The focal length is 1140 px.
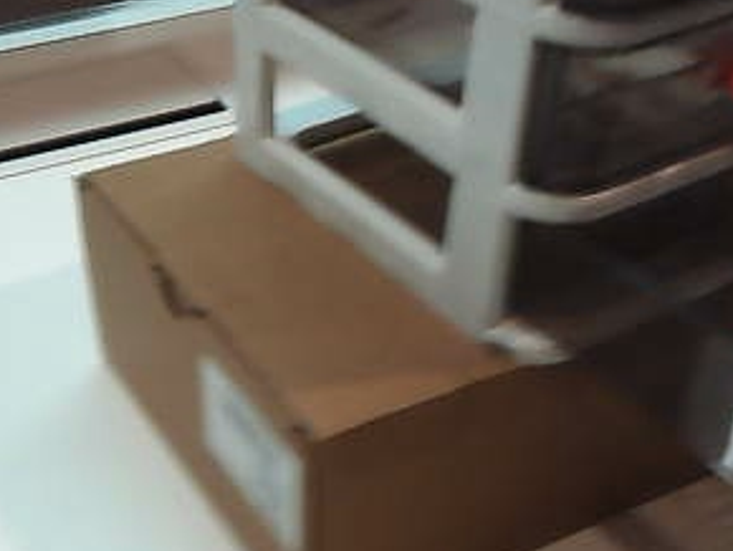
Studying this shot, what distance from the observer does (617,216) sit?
1.201ft

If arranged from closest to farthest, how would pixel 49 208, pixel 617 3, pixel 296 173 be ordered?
pixel 617 3, pixel 296 173, pixel 49 208

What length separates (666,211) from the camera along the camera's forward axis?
0.377 m

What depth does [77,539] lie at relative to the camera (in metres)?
0.394

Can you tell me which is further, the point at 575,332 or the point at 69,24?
the point at 69,24

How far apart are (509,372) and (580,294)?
0.032 m

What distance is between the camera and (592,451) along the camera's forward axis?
15.49 inches

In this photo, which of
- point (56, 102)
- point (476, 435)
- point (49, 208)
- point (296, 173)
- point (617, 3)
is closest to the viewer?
point (617, 3)

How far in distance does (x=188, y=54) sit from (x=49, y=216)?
20.5 cm

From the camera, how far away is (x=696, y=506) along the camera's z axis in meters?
0.429

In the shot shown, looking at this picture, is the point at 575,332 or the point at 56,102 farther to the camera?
the point at 56,102

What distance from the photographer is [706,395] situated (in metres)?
0.310

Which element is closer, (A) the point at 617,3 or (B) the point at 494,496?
(A) the point at 617,3

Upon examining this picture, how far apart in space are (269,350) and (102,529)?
10.9 centimetres

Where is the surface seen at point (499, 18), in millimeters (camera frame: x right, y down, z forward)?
(33, -65, 306)

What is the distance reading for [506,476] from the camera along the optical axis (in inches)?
14.69

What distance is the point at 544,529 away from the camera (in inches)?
15.80

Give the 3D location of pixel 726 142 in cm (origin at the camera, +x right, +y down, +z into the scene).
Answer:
(10.2, -3.7, 35.4)

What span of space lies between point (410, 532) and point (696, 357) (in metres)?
0.102

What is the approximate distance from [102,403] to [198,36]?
0.371 meters

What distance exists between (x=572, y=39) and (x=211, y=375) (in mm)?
150

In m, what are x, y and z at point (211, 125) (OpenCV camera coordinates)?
(-0.089, -0.087, 0.663)

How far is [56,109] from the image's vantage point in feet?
2.192
